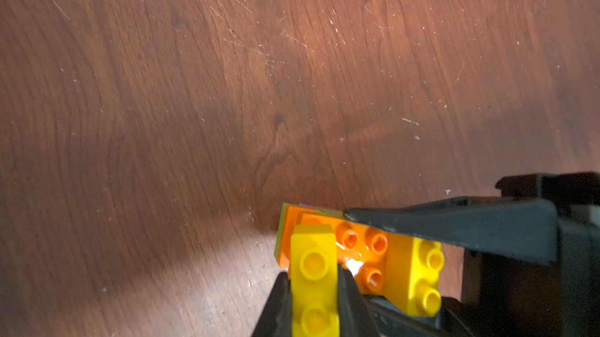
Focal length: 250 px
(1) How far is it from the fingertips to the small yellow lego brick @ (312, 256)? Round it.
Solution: About 2 cm.
